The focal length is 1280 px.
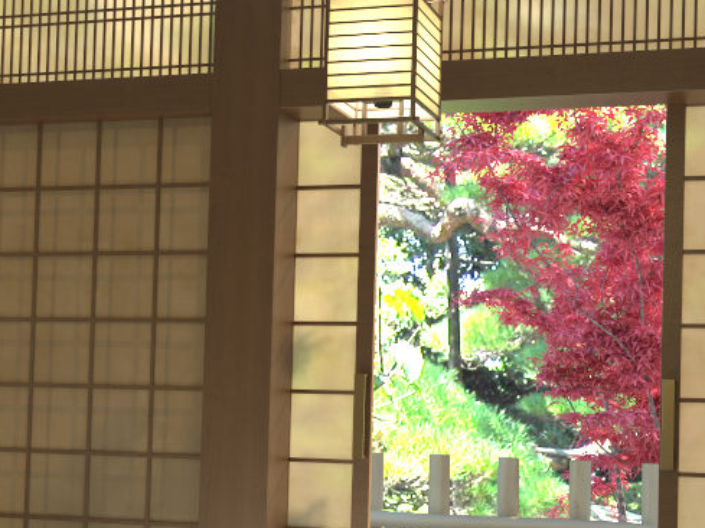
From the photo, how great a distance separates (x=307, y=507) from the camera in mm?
4624

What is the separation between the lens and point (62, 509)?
4828mm

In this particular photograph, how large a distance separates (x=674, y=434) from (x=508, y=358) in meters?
6.31

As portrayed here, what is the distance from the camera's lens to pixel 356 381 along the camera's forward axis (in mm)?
4555

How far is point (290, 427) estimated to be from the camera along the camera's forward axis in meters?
4.68

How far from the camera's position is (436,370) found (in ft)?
34.6

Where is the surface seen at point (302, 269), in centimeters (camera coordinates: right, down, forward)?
(-18, 2, 474)

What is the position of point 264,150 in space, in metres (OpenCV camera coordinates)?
(-0.31, -0.40, 4.62)

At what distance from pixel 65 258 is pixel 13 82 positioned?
730mm

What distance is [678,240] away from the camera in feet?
14.0

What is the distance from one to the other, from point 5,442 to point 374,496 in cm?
278

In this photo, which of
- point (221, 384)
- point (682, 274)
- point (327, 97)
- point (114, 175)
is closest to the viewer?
point (327, 97)

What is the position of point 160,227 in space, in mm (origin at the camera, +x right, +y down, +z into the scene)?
(-708, -132, 4825)

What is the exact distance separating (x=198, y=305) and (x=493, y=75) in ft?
4.46

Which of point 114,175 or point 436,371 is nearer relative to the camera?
point 114,175

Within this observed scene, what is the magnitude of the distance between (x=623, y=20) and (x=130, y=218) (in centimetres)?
193

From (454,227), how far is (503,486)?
4.02 m

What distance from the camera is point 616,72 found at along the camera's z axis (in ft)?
13.9

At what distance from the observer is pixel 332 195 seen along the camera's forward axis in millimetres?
4731

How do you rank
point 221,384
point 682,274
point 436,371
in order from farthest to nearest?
point 436,371 → point 221,384 → point 682,274

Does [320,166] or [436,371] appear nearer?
[320,166]

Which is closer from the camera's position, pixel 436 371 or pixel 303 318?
pixel 303 318

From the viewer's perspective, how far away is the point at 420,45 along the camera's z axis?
297 cm
